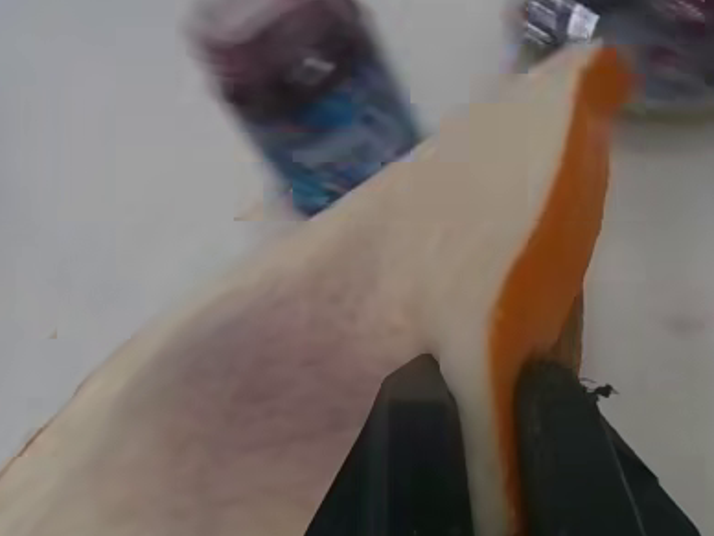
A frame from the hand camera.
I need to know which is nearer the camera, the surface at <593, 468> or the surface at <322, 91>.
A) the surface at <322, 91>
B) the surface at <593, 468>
B
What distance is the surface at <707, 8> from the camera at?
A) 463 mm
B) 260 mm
B
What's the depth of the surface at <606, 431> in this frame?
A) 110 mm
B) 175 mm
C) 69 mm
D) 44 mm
C
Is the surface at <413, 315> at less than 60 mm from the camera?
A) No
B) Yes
A
